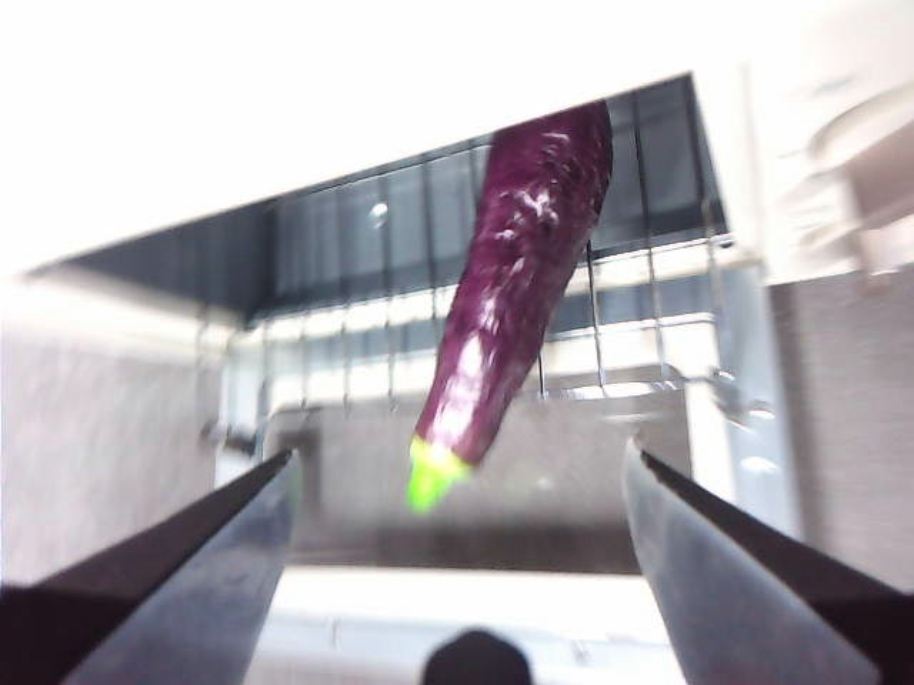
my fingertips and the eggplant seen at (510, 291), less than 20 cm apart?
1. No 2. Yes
2.

